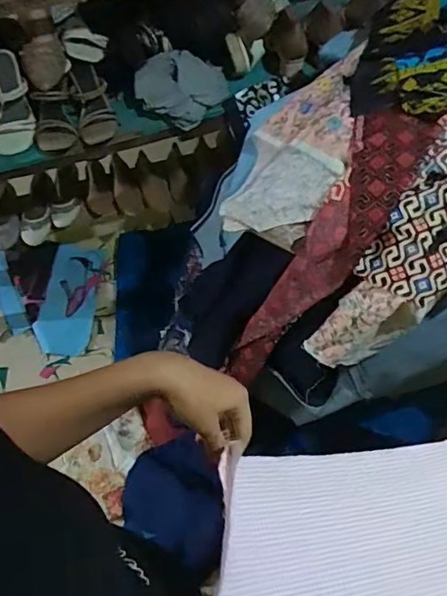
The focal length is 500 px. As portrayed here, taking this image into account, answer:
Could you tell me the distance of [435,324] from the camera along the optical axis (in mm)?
846

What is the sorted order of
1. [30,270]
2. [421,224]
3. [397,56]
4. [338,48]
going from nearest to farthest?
1. [421,224]
2. [397,56]
3. [338,48]
4. [30,270]

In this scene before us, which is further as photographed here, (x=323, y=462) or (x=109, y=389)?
(x=323, y=462)

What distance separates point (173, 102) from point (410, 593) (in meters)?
0.97

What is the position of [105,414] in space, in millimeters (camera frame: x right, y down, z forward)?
(-106, 105, 446)

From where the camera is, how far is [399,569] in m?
0.59

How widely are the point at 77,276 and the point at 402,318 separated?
119.8cm

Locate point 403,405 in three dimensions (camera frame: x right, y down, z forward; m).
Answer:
(0.369, 0.220, 1.024)

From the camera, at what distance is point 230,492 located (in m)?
0.43

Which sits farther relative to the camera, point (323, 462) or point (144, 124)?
point (144, 124)

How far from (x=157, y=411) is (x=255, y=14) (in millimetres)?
1022

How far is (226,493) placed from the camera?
427mm

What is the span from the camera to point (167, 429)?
138.0cm

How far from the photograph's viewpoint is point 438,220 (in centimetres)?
71.2

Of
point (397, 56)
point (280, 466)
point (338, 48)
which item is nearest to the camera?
point (280, 466)

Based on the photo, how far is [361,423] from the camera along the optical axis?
1.06m

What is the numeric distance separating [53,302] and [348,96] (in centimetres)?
114.1

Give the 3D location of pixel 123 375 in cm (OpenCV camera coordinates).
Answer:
(-8.5, 6.6, 42.0)

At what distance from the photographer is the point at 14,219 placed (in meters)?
1.44

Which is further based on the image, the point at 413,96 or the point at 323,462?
the point at 413,96

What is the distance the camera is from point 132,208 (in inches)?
58.34

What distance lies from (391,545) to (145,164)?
4.362 feet

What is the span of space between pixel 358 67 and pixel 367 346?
475 millimetres
